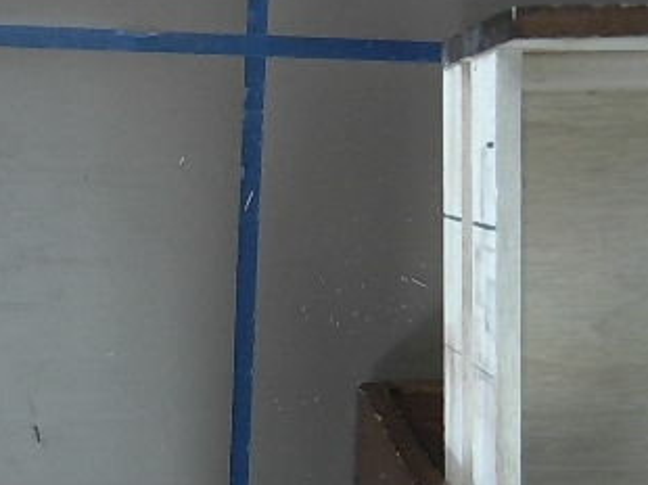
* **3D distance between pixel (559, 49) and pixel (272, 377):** 23.7 centimetres
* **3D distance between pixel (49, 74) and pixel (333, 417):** 21.9 centimetres
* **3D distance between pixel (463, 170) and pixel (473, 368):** 6.9 centimetres
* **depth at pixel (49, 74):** 44.9 centimetres
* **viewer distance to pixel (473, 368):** 34.2 centimetres
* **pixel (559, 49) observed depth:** 31.6 centimetres
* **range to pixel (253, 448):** 49.4 centimetres
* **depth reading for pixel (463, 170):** 34.7 centimetres
